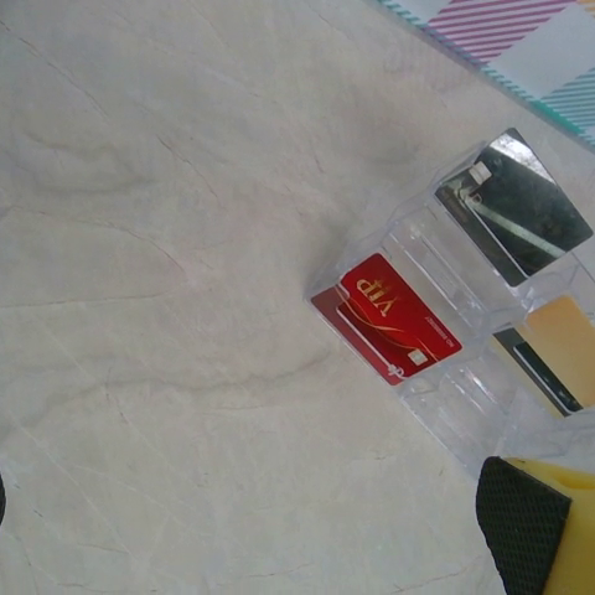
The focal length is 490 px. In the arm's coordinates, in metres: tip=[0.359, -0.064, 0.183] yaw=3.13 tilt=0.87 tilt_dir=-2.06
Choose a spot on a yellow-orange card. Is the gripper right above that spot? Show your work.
Yellow-orange card: at (578, 360)
Spot straight below the gripper: (71, 461)
Offset right in the image ≈ 0.297 m
Offset up in the image ≈ 0.058 m
Image right, in the arm's axes = (cos(yaw), sin(yaw)) = (cos(3.13), sin(3.13)) = (-1.000, 0.012)
Image up, in the arm's axes = (-sin(yaw), cos(yaw)) = (-0.012, -1.000)
Move = offset right * image right + offset up * image up = 0.297 * (-1.000, 0.012) + 0.058 * (-0.012, -1.000) = (-0.298, -0.054) m
Target = tip + move = (0.359, -0.064) + (-0.298, -0.054) = (0.061, -0.118) m
Distance to move = sqrt((-0.298)^2 + (-0.054)^2) = 0.303 m
Lined up (within 0.02 m)? 0.303 >= 0.02, so no
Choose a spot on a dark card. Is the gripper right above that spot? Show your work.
Dark card: at (516, 205)
Spot straight below the gripper: (71, 461)
Offset right in the image ≈ 0.219 m
Offset up in the image ≈ 0.141 m
Image right, in the arm's axes = (cos(yaw), sin(yaw)) = (cos(3.13), sin(3.13)) = (-1.000, 0.012)
Image up, in the arm's axes = (-sin(yaw), cos(yaw)) = (-0.012, -1.000)
Move = offset right * image right + offset up * image up = 0.219 * (-1.000, 0.012) + 0.141 * (-0.012, -1.000) = (-0.221, -0.138) m
Target = tip + move = (0.359, -0.064) + (-0.221, -0.138) = (0.138, -0.202) m
Distance to move = sqrt((-0.221)^2 + (-0.138)^2) = 0.261 m
Lined up (within 0.02 m)? 0.261 >= 0.02, so no
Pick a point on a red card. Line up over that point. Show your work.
Red card: at (392, 317)
Spot straight below the gripper: (71, 461)
Offset right in the image ≈ 0.179 m
Offset up in the image ≈ 0.083 m
Image right, in the arm's axes = (cos(yaw), sin(yaw)) = (cos(3.13), sin(3.13)) = (-1.000, 0.012)
Image up, in the arm's axes = (-sin(yaw), cos(yaw)) = (-0.012, -1.000)
Move = offset right * image right + offset up * image up = 0.179 * (-1.000, 0.012) + 0.083 * (-0.012, -1.000) = (-0.180, -0.081) m
Target = tip + move = (0.359, -0.064) + (-0.180, -0.081) = (0.179, -0.145) m
Distance to move = sqrt((-0.180)^2 + (-0.081)^2) = 0.197 m
Lined up to begin with (within 0.02 m)? 0.197 >= 0.02, so no
